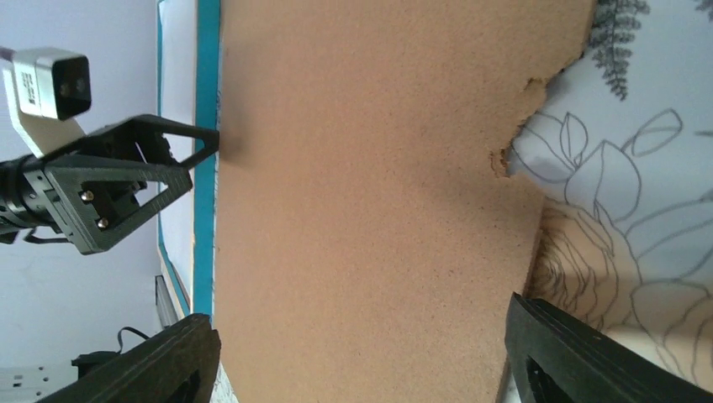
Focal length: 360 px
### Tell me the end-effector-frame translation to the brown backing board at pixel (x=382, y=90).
Right 0.2 in, up 2.0 in and forward 2.9 in

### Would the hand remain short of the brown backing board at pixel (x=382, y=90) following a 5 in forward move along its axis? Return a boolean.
False

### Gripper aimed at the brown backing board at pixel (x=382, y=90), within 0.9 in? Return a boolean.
False

